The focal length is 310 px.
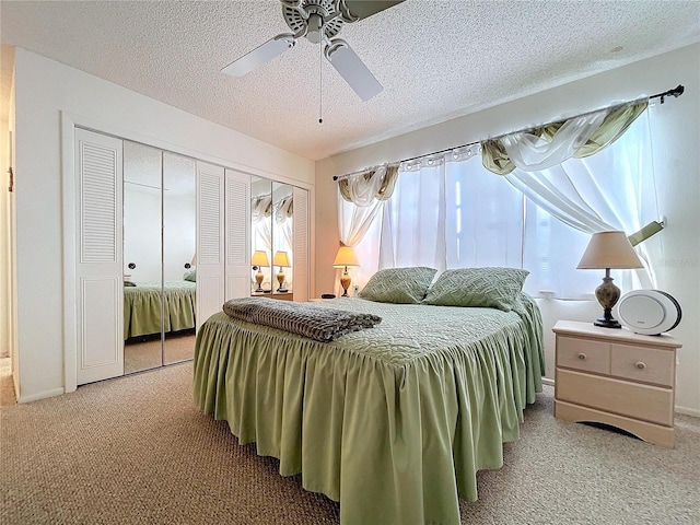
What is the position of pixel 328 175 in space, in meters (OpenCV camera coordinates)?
(-0.30, -1.21, 4.35)

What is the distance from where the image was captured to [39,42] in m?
2.14

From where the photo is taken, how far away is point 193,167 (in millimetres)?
3211

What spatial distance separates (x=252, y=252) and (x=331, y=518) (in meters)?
3.01

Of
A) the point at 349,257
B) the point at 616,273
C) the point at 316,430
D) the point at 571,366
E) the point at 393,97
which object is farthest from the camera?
the point at 349,257

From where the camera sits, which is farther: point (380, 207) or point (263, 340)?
point (380, 207)

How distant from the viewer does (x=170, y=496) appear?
1.32 metres

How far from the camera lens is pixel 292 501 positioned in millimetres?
1300

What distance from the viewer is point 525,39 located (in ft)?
6.77

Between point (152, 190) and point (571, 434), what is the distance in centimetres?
372

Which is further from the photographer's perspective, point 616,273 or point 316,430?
point 616,273

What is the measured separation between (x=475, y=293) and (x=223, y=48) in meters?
2.53

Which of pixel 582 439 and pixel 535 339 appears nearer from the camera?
pixel 582 439

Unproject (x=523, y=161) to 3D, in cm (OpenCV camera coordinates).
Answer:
(145, -85, 261)

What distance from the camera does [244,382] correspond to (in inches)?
65.3

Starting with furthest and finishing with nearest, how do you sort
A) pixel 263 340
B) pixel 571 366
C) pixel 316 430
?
pixel 571 366 → pixel 263 340 → pixel 316 430

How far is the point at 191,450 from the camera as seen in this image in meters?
1.65

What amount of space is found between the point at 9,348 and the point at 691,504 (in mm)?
5199

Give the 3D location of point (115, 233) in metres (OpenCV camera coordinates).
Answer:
(-2.02, -0.25, 2.68)

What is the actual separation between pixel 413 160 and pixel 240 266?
2.30 meters

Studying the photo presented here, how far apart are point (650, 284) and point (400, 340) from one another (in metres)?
2.13

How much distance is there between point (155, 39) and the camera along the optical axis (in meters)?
2.12

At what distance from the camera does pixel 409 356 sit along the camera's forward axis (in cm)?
111
